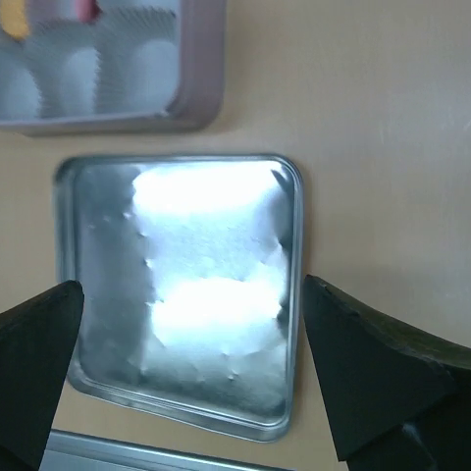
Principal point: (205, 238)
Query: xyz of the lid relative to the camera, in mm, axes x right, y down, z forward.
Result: (-15, 40, 273)
